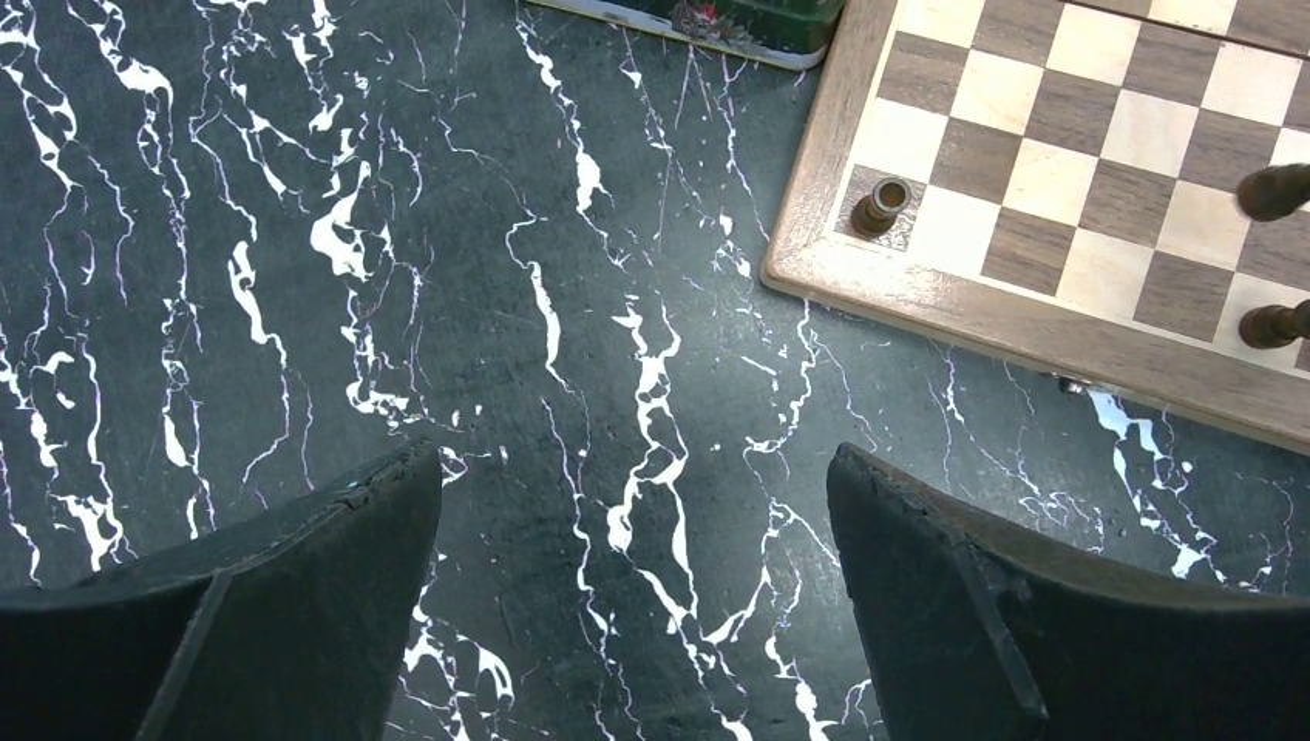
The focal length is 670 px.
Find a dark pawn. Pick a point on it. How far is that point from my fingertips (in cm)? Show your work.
Where the fingertips would meet: at (632, 456), depth ≈ 14.9 cm
Dark pawn: at (1275, 186), depth ≈ 20.1 cm
Ahead = object depth − fingertip depth = 20.1 − 14.9 = 5.2 cm
Right of the fingertips ≈ 19.5 cm
Down from the fingertips ≈ -7.6 cm
Straight-line distance = √(ahead² + right² + down²) = √(5.2² + 19.5² + (-7.6)²) = 21.6 cm
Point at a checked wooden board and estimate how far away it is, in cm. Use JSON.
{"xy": [1071, 122], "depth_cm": 26.8}
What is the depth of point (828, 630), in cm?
29.3
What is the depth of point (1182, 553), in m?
0.28
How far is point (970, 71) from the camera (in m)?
0.27
